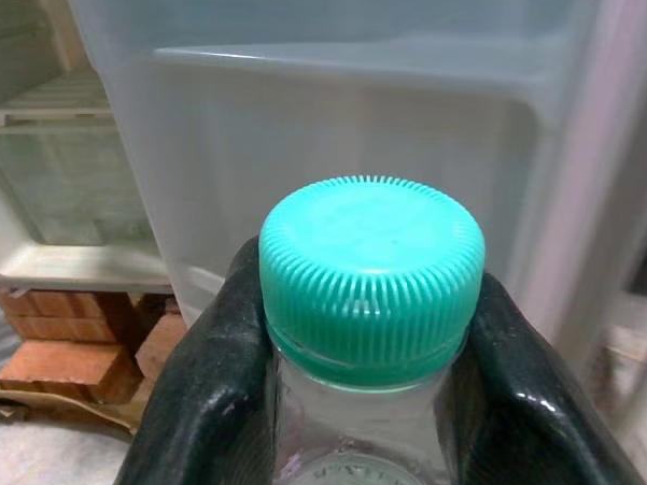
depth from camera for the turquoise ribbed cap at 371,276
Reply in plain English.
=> The turquoise ribbed cap at 371,276 lies at roughly 5.8 centimetres from the camera.
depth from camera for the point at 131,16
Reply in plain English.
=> The point at 131,16 lies at roughly 34.2 centimetres from the camera.
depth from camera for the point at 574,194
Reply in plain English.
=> The point at 574,194 lies at roughly 22.9 centimetres from the camera.
